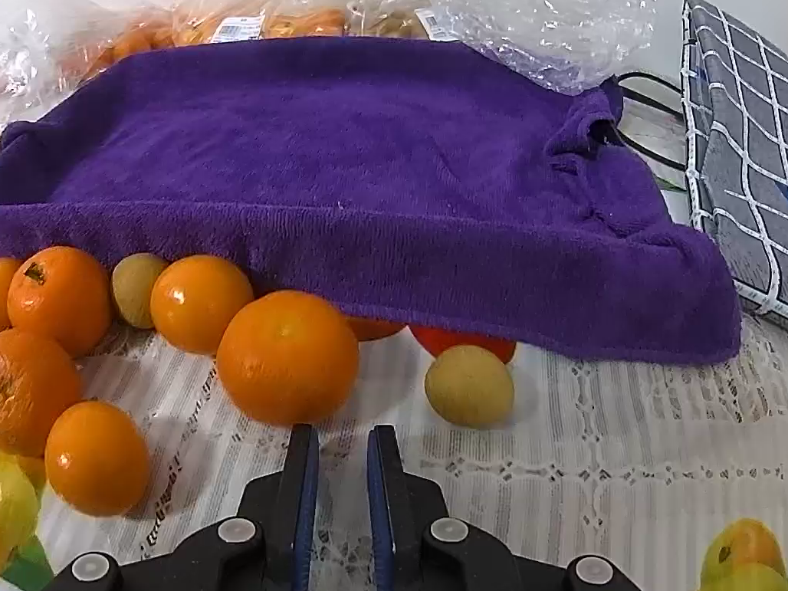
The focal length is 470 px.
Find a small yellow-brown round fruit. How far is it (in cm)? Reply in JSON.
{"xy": [471, 391], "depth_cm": 12.8}
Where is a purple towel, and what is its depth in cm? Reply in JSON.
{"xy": [398, 179], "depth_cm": 21.2}
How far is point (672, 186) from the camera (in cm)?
21.9
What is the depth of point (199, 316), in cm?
13.8
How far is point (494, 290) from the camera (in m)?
0.14
